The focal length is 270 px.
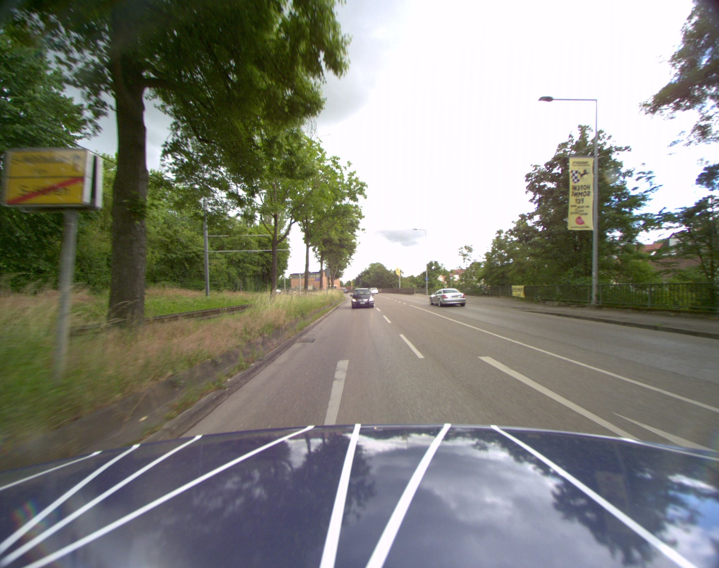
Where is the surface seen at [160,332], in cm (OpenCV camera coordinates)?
(-463, 113, 609)

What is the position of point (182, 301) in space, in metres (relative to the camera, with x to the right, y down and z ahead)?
(-15.42, 1.53, 22.91)

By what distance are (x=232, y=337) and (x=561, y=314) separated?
13512 millimetres

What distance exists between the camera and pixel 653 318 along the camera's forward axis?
1004 centimetres

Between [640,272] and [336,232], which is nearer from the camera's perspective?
[640,272]

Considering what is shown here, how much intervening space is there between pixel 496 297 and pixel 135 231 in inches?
1166

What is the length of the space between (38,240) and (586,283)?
29328mm

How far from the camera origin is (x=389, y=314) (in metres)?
16.0

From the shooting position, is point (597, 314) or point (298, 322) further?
point (597, 314)

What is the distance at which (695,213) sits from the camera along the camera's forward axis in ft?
26.0

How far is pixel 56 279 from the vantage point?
1532 centimetres

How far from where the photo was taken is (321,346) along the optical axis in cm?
796

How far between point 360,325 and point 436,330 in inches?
136

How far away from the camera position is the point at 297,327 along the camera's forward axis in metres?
9.90

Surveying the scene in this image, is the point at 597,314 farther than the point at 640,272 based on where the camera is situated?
No

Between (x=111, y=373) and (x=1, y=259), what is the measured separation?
18.1m

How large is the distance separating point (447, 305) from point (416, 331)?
820cm

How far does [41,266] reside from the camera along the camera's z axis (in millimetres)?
14680

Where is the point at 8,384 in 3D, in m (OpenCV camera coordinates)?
(-3.24, 0.93, 2.41)

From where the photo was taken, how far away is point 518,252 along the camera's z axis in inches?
1160

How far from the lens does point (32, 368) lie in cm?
254

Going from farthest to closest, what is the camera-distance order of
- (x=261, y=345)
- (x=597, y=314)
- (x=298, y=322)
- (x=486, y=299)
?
(x=486, y=299) > (x=597, y=314) > (x=298, y=322) > (x=261, y=345)

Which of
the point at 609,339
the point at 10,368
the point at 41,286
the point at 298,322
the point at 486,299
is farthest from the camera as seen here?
the point at 486,299
